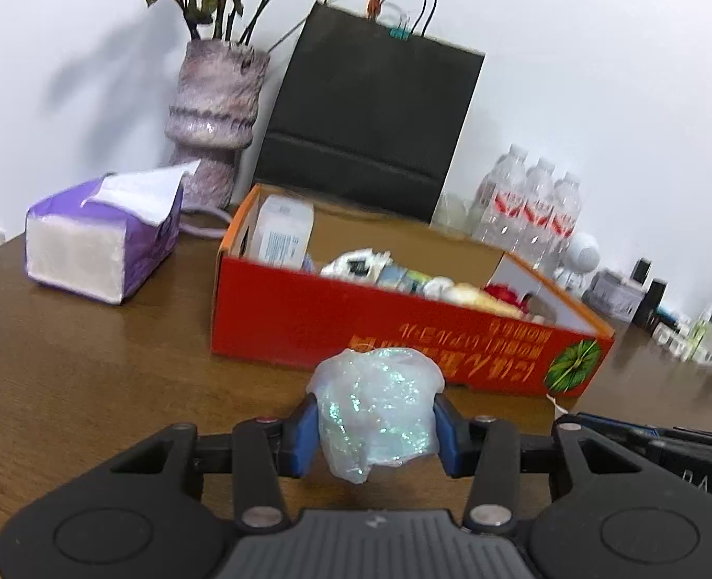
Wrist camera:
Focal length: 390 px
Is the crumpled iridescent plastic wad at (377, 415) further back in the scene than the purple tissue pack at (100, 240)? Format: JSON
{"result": false}

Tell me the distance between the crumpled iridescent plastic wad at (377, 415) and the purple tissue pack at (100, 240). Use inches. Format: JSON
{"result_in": 8.9}

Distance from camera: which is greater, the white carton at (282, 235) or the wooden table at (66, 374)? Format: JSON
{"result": "white carton"}

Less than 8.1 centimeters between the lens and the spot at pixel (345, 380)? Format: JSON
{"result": false}

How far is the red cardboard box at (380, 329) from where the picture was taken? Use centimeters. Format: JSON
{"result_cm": 24.3}

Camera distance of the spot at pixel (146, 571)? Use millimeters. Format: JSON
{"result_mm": 39}

